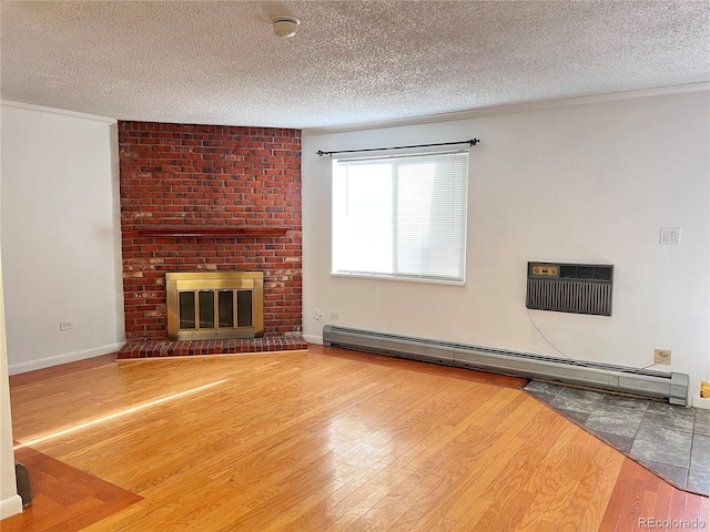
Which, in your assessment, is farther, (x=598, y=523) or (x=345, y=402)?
(x=345, y=402)

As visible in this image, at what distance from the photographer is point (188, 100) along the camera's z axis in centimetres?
407

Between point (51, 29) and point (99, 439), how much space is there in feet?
7.56

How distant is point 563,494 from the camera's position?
2.43m

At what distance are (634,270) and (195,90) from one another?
141 inches

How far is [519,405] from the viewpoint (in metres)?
3.65

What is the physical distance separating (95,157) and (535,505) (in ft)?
15.4

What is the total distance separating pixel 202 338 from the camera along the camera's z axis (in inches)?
208

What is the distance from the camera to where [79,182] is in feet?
15.5

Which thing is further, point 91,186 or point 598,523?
point 91,186

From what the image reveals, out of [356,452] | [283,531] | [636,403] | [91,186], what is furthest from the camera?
[91,186]

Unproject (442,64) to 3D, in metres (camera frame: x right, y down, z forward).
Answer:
(0.54, -1.25, 3.11)

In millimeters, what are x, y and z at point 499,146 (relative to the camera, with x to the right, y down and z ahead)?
(1255, -1034, 4363)

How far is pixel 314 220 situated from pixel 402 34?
3.01m

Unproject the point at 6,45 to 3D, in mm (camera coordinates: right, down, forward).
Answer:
(-1928, -1217, 2781)

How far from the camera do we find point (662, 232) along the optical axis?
3.72 metres

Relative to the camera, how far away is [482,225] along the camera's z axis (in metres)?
4.50

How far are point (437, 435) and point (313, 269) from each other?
2758 millimetres

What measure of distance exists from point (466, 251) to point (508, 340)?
2.89 ft

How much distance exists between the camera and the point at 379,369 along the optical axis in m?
4.55

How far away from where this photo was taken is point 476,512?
7.49 ft

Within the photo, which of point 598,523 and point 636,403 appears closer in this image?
point 598,523

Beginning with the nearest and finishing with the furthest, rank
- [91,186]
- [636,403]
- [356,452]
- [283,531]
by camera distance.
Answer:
[283,531], [356,452], [636,403], [91,186]
